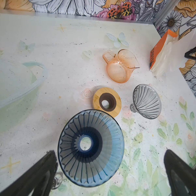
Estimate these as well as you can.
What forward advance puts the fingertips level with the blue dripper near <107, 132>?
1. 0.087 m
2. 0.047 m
1.
